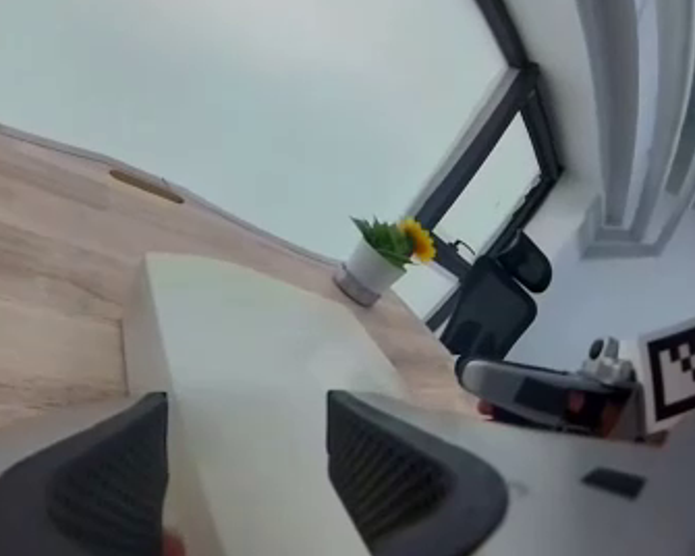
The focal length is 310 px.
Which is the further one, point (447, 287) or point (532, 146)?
point (447, 287)

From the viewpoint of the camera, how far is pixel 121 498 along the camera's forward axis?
57 millimetres

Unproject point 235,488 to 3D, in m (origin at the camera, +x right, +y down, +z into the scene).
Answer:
(-0.040, 0.087, 0.112)

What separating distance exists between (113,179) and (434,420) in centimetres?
44.7

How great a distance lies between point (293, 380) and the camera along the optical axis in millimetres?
193

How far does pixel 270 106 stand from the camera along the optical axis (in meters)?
0.767

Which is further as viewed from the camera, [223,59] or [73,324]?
[223,59]

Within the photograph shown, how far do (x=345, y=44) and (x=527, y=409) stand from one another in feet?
3.069

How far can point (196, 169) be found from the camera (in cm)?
75.9

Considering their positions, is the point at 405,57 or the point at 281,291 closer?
the point at 281,291

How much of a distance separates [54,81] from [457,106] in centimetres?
134.5

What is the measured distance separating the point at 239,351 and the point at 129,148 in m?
0.749

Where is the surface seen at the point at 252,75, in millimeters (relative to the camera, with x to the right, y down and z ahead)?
(-222, -525, 683)

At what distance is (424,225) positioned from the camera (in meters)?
1.360

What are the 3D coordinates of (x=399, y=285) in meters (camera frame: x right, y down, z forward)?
(0.261, 0.038, 1.628)

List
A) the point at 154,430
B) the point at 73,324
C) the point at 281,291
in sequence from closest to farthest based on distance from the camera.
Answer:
the point at 154,430 < the point at 73,324 < the point at 281,291

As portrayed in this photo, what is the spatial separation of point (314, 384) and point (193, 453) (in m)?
0.104

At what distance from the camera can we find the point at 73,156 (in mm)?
293

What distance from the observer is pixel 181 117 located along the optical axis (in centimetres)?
64.9

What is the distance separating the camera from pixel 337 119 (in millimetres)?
911

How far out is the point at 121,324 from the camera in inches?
7.42

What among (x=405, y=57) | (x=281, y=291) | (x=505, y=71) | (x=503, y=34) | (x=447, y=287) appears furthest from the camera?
(x=447, y=287)

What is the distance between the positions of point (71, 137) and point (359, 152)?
886mm
